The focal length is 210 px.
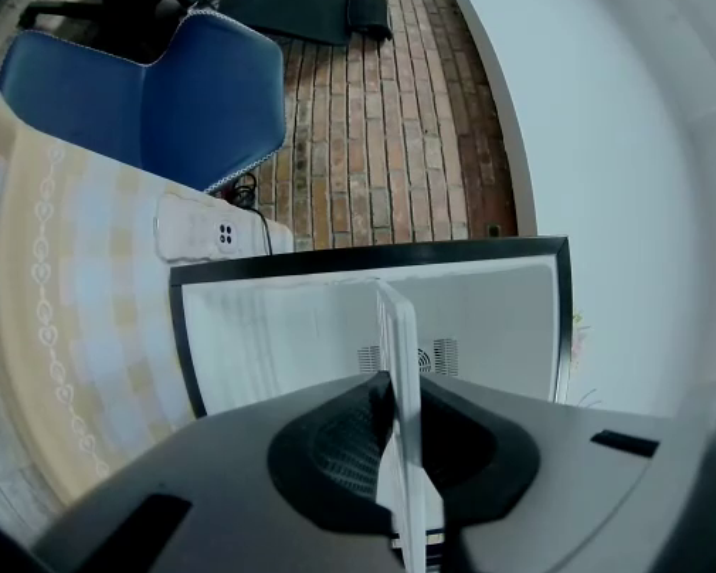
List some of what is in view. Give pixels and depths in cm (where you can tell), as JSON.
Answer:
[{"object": "power strip", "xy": [214, 233], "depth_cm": 33.5}, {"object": "shelf", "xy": [401, 366], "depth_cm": 8.3}, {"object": "patterned mat", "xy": [65, 324]}]

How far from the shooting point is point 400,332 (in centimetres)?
8.1

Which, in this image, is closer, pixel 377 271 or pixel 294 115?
pixel 377 271

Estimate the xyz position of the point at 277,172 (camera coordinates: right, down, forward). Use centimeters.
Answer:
(-28.1, -37.3, 64.8)

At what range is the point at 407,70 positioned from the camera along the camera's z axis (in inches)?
21.68

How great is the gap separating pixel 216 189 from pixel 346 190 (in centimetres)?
36.2

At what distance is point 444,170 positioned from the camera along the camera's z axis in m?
0.580

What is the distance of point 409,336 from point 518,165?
27.37 inches

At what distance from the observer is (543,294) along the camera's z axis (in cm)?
19.1

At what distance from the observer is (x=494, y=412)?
6.0 centimetres

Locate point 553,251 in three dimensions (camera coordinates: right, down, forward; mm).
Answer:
(213, -34, 174)

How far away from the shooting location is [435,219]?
1.970 feet

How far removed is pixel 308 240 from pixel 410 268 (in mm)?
517

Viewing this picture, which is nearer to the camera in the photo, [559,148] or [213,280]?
[213,280]

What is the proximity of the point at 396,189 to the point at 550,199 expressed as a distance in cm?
46.0

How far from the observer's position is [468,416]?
6.1 cm

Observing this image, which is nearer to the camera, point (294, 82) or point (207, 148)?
point (207, 148)

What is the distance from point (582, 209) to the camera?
398 millimetres
